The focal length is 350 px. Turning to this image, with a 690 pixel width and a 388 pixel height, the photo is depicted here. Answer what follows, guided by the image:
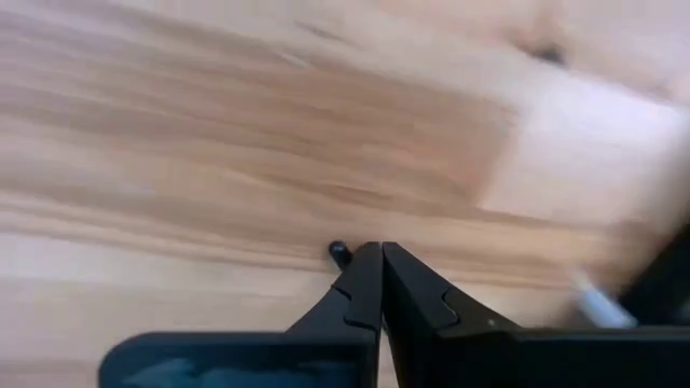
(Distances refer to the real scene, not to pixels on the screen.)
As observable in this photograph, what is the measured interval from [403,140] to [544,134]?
4.4 centimetres

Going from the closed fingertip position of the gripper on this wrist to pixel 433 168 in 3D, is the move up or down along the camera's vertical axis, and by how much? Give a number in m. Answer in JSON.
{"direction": "up", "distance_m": 0.026}

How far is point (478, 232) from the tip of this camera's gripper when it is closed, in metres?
0.034

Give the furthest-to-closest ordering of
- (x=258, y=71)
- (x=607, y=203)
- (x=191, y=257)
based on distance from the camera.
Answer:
1. (x=607, y=203)
2. (x=191, y=257)
3. (x=258, y=71)

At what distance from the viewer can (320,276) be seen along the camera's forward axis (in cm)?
11.5

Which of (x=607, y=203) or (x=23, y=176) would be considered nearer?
(x=23, y=176)

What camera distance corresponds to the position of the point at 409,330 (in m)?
0.072

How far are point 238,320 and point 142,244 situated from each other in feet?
0.137

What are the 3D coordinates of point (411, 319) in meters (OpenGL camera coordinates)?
(0.012, -0.025, -0.070)

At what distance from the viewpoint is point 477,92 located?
0.300 ft

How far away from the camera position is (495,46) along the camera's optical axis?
0.282 feet

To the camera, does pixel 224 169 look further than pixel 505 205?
No

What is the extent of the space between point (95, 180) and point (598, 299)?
180mm

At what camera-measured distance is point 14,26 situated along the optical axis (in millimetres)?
66

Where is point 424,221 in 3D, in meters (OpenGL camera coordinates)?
(0.023, -0.009, -0.111)

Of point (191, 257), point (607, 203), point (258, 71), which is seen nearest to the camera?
point (258, 71)

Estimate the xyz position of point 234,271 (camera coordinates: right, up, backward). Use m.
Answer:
(-0.036, -0.024, -0.107)

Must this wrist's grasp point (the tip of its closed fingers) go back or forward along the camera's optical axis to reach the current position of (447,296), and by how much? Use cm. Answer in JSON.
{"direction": "back", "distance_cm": 4.1}

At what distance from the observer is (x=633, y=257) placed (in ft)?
0.461

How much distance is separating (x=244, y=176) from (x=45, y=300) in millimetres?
70

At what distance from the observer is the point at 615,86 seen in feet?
0.324

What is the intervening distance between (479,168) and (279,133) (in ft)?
0.195

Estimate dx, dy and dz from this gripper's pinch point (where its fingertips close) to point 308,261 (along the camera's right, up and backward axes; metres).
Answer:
(-0.024, -0.003, -0.002)

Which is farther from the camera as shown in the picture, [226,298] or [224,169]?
[226,298]

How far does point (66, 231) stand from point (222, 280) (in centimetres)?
4.3

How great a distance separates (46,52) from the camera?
0.226 ft

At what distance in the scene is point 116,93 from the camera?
0.075 m
